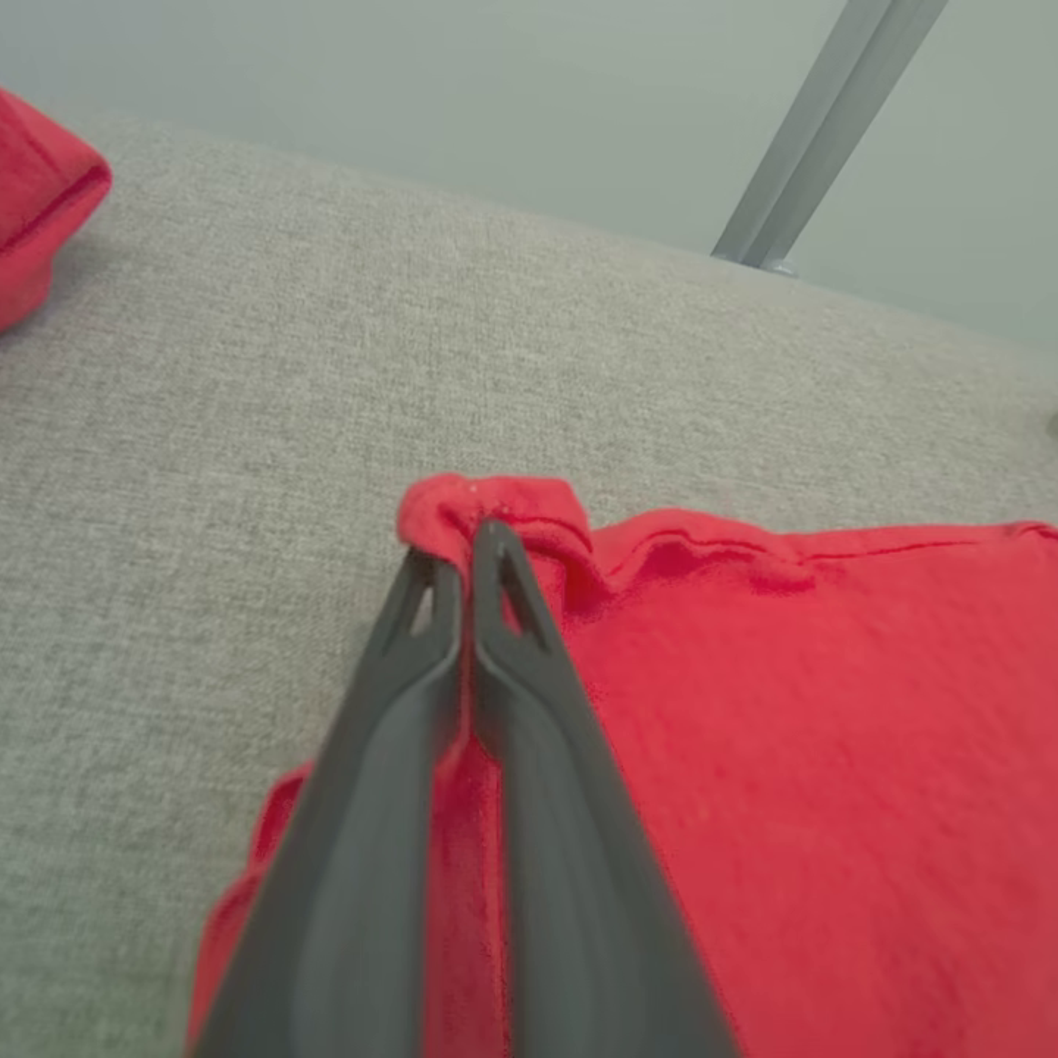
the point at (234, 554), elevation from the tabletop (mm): 0
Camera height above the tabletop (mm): 109
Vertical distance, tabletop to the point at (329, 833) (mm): 45
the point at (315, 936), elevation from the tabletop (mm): 47
